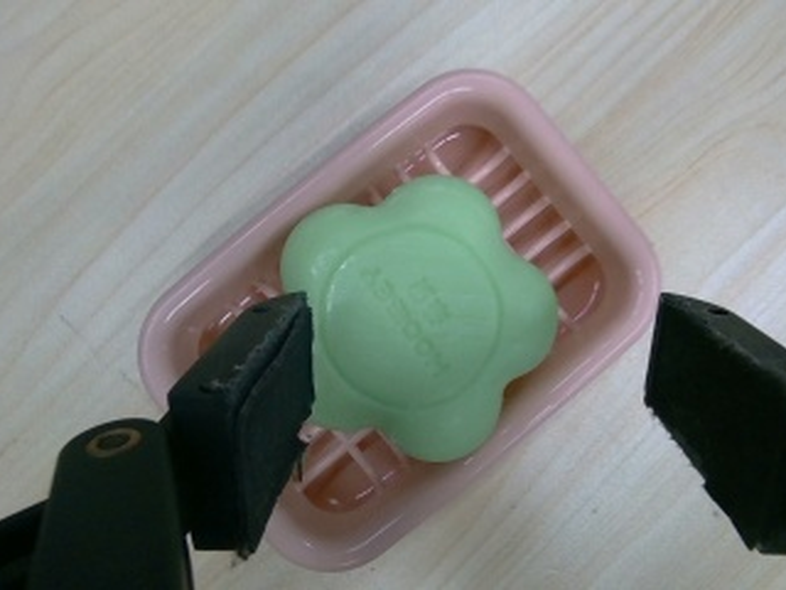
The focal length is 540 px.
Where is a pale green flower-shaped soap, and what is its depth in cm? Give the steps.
Position in the image: (433, 303)
Edge pixels: (398, 188), (454, 457)
Apparent size = √((454 − 398)² + (457 − 188)²) = 275 px
Physical size ≈ 6.1 cm
Depth = focal length × physical size ÷ apparent size = 540 × 6.1 ÷ 275 = 12.0 cm
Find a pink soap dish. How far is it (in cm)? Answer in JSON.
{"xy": [467, 129], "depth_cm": 15.2}
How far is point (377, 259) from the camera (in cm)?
11.4
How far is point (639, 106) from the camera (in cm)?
16.9
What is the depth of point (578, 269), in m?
0.150
